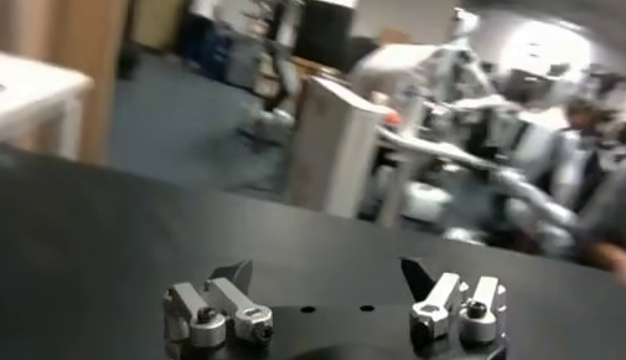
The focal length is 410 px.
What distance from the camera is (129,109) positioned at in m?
3.693

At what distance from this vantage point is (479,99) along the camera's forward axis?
8.789ft

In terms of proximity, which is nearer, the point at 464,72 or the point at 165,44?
the point at 464,72

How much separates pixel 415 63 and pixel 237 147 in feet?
5.819

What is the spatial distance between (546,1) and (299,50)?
18.059 feet

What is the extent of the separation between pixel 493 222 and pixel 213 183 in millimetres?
1747

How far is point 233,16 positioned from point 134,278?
7412mm

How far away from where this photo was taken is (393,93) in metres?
2.511

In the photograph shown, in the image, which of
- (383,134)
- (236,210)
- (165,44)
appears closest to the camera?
(236,210)

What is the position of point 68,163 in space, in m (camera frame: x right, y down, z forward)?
(-0.337, -0.023, 0.557)

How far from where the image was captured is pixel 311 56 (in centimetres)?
218.1

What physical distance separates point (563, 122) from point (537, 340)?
1776 mm

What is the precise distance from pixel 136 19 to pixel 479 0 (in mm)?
5809

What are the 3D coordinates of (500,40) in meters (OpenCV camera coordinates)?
(2.949, -2.194, 6.321)

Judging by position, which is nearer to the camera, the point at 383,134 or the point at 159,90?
the point at 383,134

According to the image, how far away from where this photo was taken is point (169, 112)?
3.982 meters

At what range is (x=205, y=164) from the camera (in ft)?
9.747

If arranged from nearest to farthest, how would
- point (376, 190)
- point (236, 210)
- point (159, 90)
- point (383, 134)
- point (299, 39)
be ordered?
point (236, 210) < point (383, 134) < point (299, 39) < point (376, 190) < point (159, 90)

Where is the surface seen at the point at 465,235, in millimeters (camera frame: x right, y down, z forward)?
(862, 311, 2301)

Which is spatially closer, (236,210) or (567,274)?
(236,210)

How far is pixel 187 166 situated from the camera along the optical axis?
2.853 meters

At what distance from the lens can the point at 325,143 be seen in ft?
5.031

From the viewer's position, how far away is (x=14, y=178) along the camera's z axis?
1.591 feet
